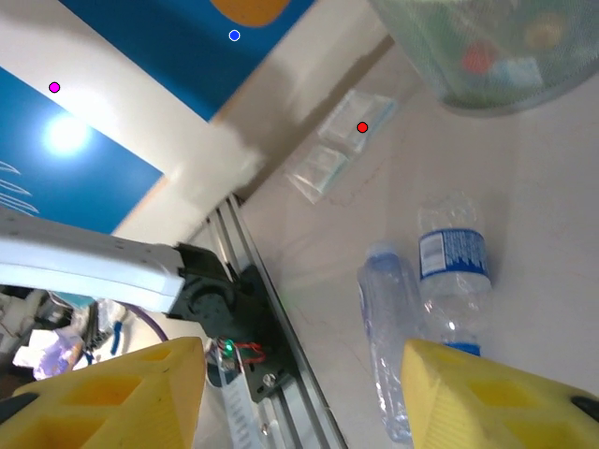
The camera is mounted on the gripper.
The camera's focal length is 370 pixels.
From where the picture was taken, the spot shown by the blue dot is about 58 centimetres away.
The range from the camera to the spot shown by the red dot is 56 centimetres.
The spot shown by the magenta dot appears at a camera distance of 54 centimetres.
